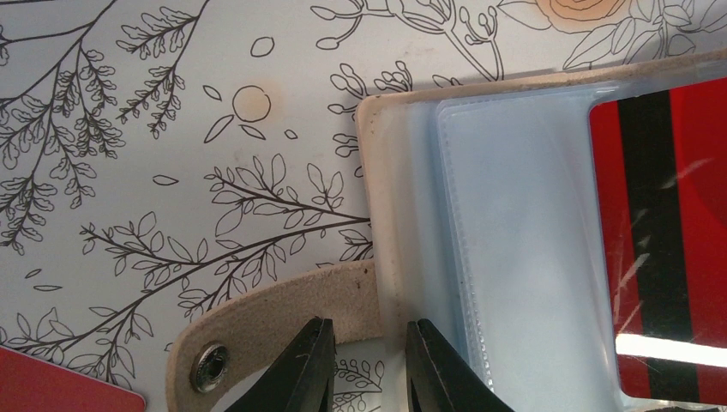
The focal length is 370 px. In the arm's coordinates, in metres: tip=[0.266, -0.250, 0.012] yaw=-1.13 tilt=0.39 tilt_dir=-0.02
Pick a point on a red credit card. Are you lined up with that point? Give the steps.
Red credit card: at (41, 386)
Where the gripper would land: (369, 333)
Error right in the image ≈ -0.081 m
Error up in the image ≈ -0.007 m
Image right, in the arm's axes = (cos(yaw), sin(yaw)) = (cos(-1.13), sin(-1.13)) = (0.427, -0.904)
Image up, in the arm's axes = (-sin(yaw), cos(yaw)) = (0.904, 0.427)
Move = error right · image right + error up · image up = -0.081 · (0.427, -0.904) + (-0.007) · (0.904, 0.427) = (-0.041, 0.070) m
New position = tip + move = (0.266, -0.250) + (-0.041, 0.070) = (0.225, -0.180) m
Distance to move = √((-0.041)² + 0.070²) = 0.081 m
Lined up (within 0.02 m)? 0.081 ≥ 0.02, so no
